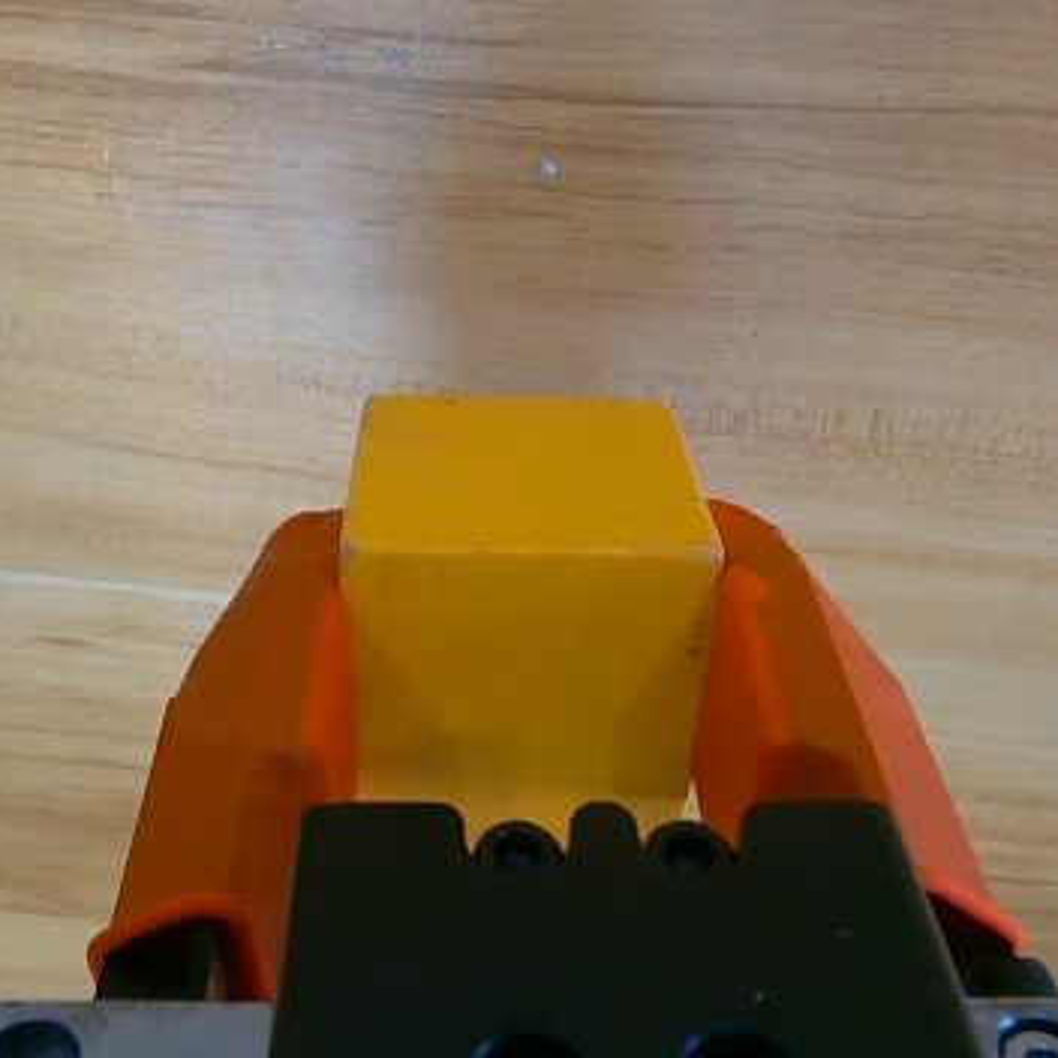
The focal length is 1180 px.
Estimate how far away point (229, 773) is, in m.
0.10
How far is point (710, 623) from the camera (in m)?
0.13
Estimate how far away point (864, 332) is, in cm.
19.5
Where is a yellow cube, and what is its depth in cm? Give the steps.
Position in the image: (533, 554)
Edges: (350, 617), (710, 617)
Apparent span = 710 - 350 = 360 px
True span ~ 3.8 cm
Depth = focal length * true span / apparent span = 1180 * 3.8 / 360 = 12.5 cm
